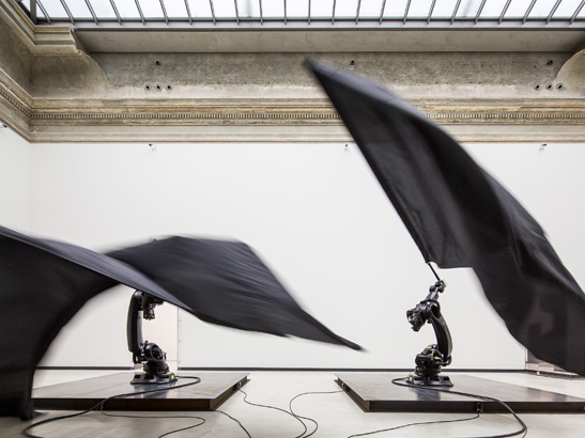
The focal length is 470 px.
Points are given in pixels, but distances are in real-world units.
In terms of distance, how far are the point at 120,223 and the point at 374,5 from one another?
8.05 metres

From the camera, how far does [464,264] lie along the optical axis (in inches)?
122

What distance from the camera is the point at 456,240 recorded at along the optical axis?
3001mm

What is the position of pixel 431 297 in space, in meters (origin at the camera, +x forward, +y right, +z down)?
(5.96, 1.76, 1.00)

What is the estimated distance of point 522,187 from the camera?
38.3 feet

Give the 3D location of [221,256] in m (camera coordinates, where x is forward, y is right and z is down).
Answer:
(3.48, -0.52, 0.28)

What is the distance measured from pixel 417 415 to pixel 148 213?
28.7 feet

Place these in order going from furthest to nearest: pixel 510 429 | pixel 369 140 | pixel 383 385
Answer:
pixel 383 385
pixel 510 429
pixel 369 140

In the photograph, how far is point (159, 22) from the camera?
454 inches

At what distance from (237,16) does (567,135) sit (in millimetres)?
8696

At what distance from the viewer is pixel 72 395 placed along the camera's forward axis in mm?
4852

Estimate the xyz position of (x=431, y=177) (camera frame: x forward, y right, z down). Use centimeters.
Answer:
(288, 85, -25)

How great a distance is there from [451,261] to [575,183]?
10.3 m

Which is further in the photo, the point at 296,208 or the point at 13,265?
the point at 296,208

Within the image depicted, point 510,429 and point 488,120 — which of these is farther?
point 488,120

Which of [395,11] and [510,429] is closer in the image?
[510,429]

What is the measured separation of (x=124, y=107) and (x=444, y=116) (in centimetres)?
804

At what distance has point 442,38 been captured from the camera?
11654 mm

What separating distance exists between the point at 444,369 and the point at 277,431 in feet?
26.2

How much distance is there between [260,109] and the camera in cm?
1183

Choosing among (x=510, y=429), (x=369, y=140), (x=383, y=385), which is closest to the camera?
(x=369, y=140)

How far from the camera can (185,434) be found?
12.2ft

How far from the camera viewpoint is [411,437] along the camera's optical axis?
3662 millimetres
